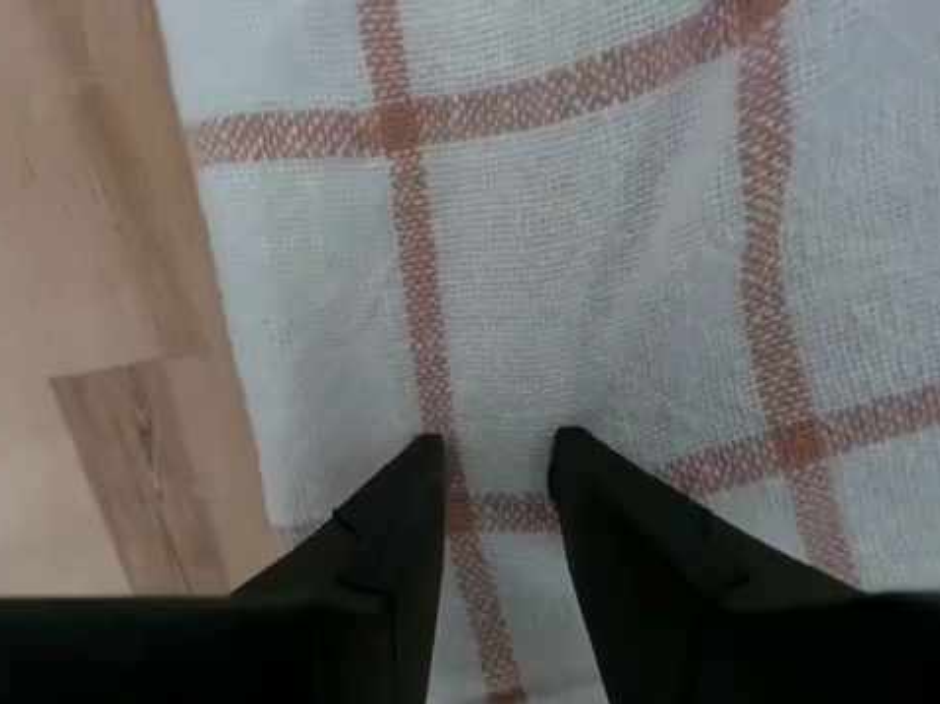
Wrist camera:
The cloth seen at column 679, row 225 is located 4.7 cm from the end effector's fingertips.
